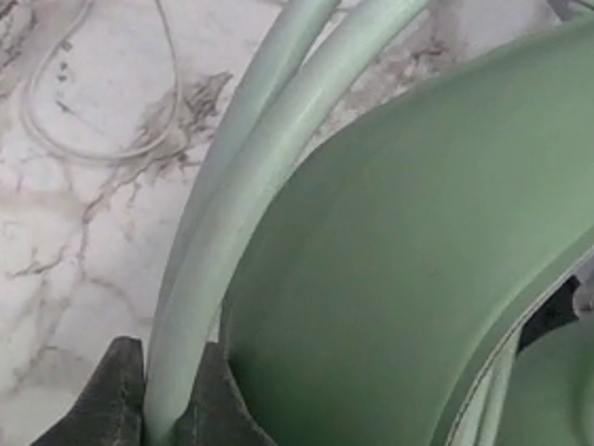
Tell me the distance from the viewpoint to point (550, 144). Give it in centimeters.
14.4 cm

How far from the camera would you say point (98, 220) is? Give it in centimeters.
47.2 cm

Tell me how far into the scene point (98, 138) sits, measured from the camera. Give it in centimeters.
48.5 cm

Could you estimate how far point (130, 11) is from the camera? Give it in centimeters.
51.7 cm

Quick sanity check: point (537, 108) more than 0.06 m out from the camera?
yes

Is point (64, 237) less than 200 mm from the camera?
no

